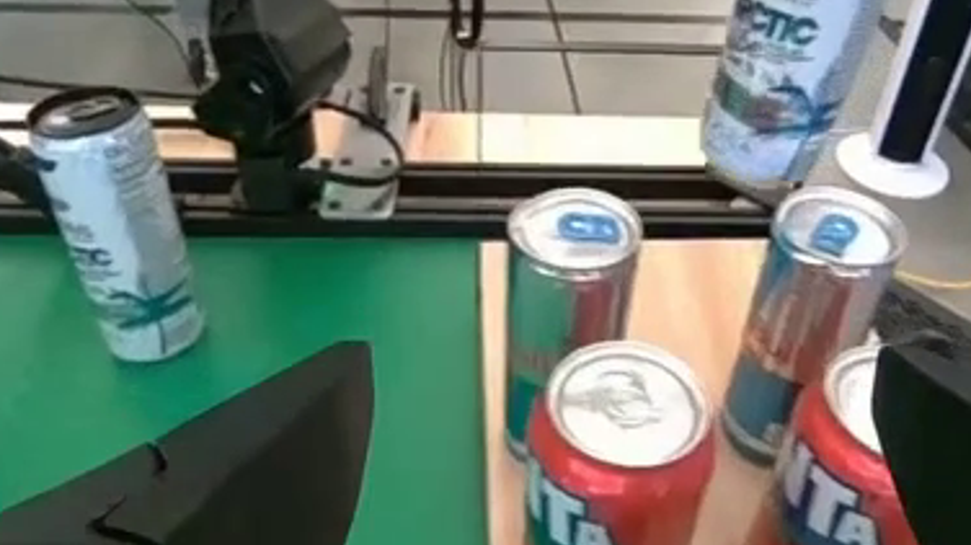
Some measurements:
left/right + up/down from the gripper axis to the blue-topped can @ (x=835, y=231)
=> Shift 4.2 inches to the right and 2.5 inches down.
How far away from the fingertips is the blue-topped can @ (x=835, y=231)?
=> Around 10.1 inches to the blue-topped can @ (x=835, y=231).
